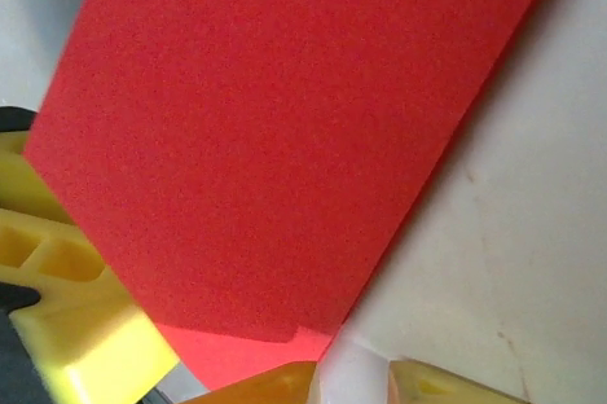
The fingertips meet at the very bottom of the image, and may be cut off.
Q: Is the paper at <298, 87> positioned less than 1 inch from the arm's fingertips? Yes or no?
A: No
